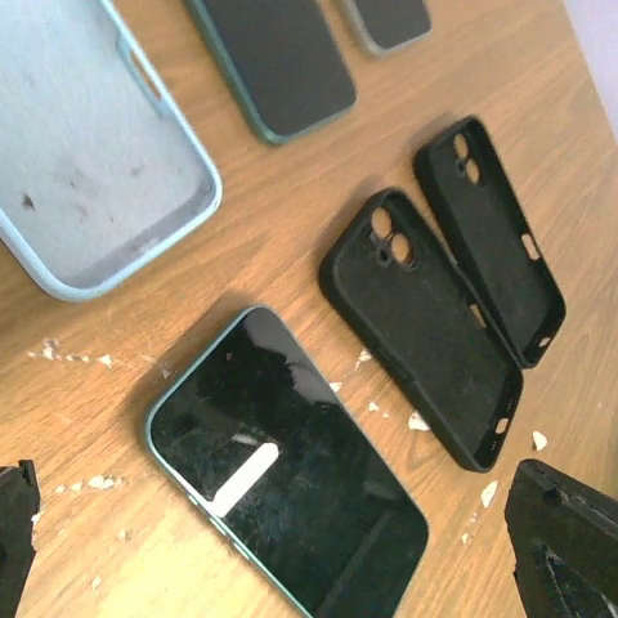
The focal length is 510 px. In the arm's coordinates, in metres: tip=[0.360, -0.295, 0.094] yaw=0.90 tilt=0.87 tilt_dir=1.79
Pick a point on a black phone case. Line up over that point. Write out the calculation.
Black phone case: pixel (410, 312)
Spot straight below the gripper: (111, 462)
Gap right in the picture: about 0.148 m
Gap up in the picture: about 0.065 m
Picture right, in the arm's axes = (cos(yaw), sin(yaw)) = (cos(0.90), sin(0.90)) = (0.622, 0.783)
Picture up, in the arm's axes = (-sin(yaw), cos(yaw)) = (-0.783, 0.622)
Move = gap right * picture right + gap up * picture up = 0.148 * (0.622, 0.783) + 0.065 * (-0.783, 0.622) = (0.041, 0.156) m
New position = tip + move = (0.360, -0.295) + (0.041, 0.156) = (0.401, -0.139) m
Length of the move = sqrt(0.041^2 + 0.156^2) = 0.161 m
Lined up already (within 0.02 m)? 0.161 >= 0.02, so no
